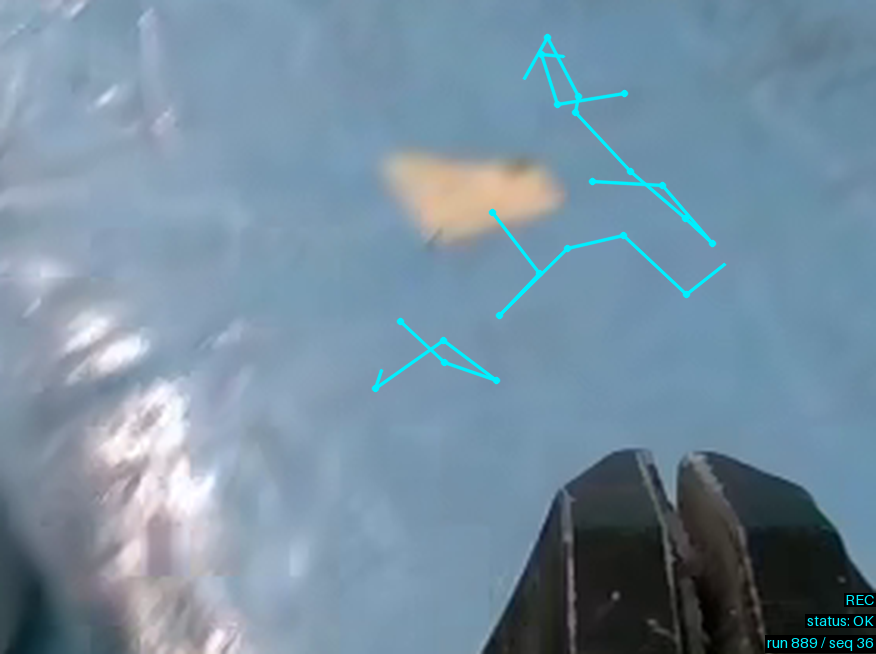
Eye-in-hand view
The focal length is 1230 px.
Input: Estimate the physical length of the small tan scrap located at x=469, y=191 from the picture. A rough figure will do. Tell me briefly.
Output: 30 mm, roughly.
